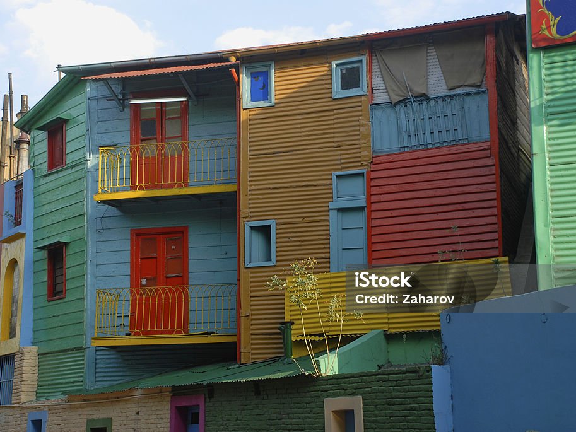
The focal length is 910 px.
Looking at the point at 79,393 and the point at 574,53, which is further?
the point at 79,393

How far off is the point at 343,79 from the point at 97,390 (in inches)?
328

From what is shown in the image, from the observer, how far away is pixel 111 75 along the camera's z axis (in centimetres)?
1981

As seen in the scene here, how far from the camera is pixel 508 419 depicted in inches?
466

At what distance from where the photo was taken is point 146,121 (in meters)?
21.0

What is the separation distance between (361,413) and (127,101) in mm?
10526

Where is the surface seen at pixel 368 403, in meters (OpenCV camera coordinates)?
(1.18, 2.75, 13.36)

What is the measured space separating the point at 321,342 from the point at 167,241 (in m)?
5.00

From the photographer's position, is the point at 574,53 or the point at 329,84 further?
the point at 329,84

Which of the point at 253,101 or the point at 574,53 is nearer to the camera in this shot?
the point at 574,53

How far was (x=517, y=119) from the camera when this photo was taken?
19.7m

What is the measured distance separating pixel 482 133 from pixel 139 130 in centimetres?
794

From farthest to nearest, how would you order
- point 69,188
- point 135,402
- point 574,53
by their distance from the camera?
1. point 69,188
2. point 135,402
3. point 574,53

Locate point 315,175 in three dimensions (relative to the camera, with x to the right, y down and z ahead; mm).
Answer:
(569, -840, 18613)

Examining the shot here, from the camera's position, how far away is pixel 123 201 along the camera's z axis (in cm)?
2037

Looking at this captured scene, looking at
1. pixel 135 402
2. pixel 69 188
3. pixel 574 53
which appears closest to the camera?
pixel 574 53

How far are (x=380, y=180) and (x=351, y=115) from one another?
153 cm

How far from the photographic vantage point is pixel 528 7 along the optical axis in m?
15.0

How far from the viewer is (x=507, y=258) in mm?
15859

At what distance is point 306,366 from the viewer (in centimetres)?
1514

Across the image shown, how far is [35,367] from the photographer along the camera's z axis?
70.5 feet

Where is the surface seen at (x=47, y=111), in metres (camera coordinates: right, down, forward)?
(-6.05, -2.63, 22.76)

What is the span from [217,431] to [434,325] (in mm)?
4311
